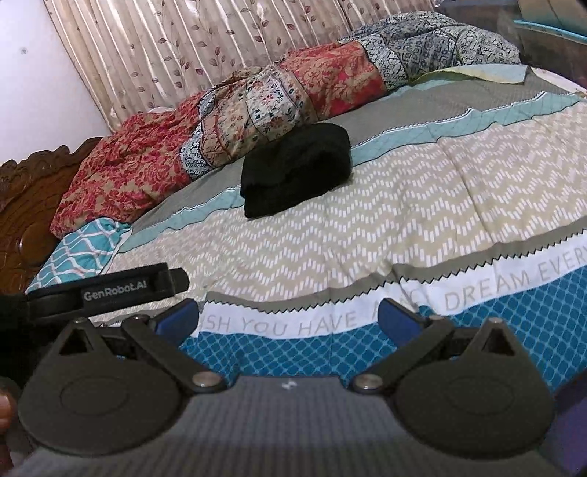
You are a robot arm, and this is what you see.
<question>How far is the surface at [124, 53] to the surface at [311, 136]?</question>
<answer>around 1.400 m</answer>
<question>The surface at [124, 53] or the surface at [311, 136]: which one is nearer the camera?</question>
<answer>the surface at [311, 136]</answer>
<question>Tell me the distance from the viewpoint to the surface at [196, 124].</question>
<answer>around 0.971 m</answer>
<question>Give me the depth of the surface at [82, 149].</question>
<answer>around 1.065 m</answer>
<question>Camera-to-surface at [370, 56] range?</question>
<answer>around 0.641 m</answer>
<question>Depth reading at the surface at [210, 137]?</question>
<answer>around 0.767 m</answer>
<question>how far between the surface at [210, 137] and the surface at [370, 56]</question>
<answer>around 0.536 m</answer>
